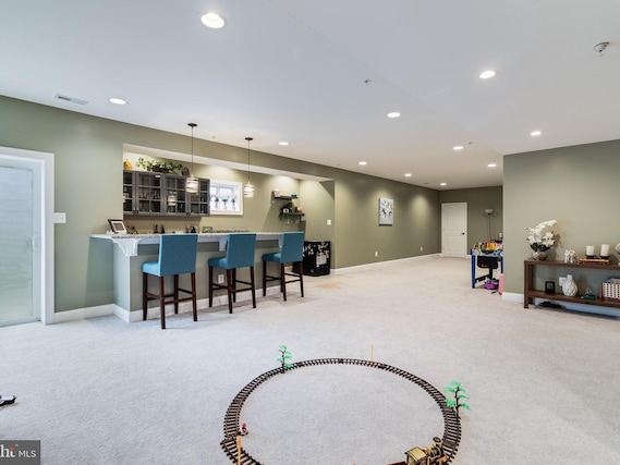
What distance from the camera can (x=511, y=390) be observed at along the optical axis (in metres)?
2.20

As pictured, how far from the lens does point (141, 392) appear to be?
86.7 inches

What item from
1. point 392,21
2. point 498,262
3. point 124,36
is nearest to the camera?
point 392,21

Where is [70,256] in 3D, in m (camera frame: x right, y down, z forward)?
(-2.86, 0.29, 3.87)

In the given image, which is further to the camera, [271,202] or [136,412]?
[271,202]

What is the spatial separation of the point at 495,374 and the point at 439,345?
609 millimetres

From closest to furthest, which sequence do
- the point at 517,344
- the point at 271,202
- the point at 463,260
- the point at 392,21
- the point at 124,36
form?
the point at 392,21, the point at 124,36, the point at 517,344, the point at 271,202, the point at 463,260

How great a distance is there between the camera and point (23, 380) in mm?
2380

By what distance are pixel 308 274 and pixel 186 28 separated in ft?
18.9

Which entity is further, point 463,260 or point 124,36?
point 463,260

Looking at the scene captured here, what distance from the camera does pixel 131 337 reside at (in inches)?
129

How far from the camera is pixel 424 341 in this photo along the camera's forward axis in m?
3.13

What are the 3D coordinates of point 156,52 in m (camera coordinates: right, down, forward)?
(-1.21, -1.42, 2.55)

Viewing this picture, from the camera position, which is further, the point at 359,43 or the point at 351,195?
the point at 351,195

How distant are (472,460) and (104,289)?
14.1 ft

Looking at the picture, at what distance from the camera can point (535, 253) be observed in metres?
4.55

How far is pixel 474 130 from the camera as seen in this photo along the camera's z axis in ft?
12.6

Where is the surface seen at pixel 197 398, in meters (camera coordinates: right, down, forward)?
(-0.74, 1.09, 2.13)

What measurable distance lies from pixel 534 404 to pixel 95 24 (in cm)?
383

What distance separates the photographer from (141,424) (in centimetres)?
186

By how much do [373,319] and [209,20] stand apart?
3343 millimetres

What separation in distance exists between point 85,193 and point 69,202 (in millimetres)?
201

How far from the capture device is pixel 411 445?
1632 mm
